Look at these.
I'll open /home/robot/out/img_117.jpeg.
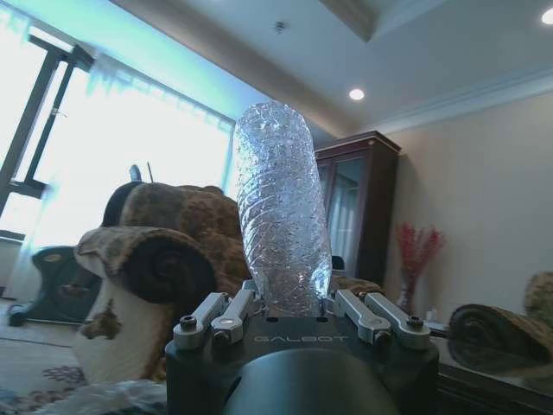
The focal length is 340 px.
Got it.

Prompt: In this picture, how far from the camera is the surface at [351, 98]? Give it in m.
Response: 3.36

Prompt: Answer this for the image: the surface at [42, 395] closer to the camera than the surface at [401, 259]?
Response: Yes

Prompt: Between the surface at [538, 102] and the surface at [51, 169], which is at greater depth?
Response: surface at [51, 169]

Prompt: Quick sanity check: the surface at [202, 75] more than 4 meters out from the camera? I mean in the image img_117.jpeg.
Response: No

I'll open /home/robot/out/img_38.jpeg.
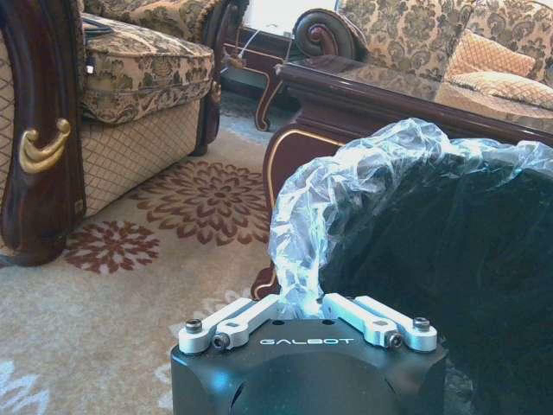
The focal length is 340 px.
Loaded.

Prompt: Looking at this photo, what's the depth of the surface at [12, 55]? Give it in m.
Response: 0.53

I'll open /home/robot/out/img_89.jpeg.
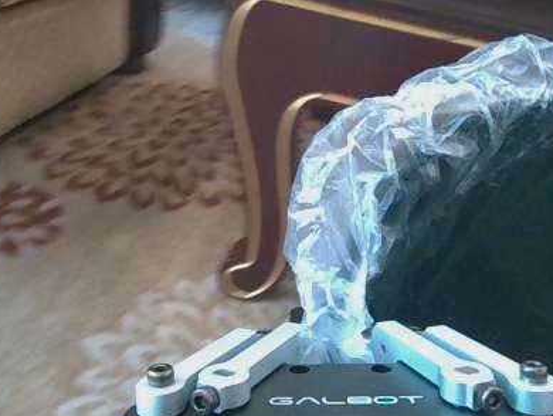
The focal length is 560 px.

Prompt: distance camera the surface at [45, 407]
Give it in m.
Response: 0.59

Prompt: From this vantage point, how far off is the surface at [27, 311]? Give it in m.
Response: 0.70

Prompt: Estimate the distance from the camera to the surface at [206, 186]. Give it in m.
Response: 1.02

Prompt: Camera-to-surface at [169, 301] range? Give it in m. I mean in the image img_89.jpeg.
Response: 0.75

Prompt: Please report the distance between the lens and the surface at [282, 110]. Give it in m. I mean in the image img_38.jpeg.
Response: 2.39

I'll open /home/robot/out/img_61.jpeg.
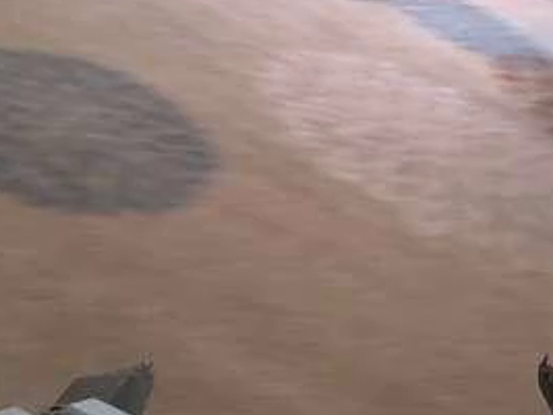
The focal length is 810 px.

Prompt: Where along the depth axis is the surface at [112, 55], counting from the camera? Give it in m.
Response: 0.79

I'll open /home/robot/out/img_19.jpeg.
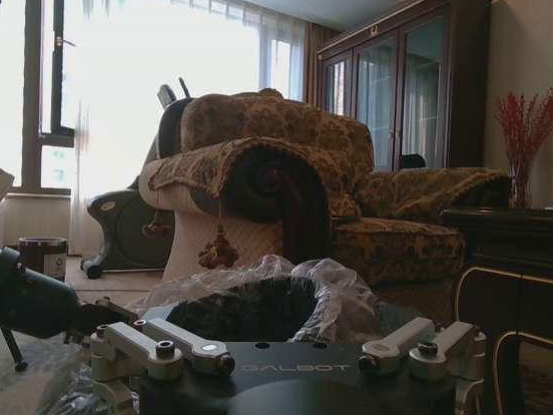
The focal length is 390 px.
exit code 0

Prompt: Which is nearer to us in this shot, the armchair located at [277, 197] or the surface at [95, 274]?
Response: armchair located at [277, 197]

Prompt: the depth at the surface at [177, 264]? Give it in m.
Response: 1.54

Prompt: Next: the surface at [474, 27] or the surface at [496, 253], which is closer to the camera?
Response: surface at [496, 253]

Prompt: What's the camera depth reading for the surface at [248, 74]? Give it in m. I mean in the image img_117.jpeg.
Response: 3.09

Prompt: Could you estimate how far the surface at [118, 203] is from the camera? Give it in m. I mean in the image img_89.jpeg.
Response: 0.93

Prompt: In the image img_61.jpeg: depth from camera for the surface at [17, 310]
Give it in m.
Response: 0.46

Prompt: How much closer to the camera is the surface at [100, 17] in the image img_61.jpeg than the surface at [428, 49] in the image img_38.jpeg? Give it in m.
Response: 1.14

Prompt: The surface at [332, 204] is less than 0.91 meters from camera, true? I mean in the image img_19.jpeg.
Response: No

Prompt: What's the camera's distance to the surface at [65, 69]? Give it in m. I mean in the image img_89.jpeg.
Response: 1.10

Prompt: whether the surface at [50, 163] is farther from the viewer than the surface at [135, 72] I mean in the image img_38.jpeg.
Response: No

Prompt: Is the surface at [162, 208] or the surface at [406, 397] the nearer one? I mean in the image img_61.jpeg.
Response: surface at [406, 397]

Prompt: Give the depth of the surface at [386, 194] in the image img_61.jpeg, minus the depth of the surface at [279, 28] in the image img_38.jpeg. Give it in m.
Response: -0.98

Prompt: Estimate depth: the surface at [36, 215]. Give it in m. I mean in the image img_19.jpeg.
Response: 2.87

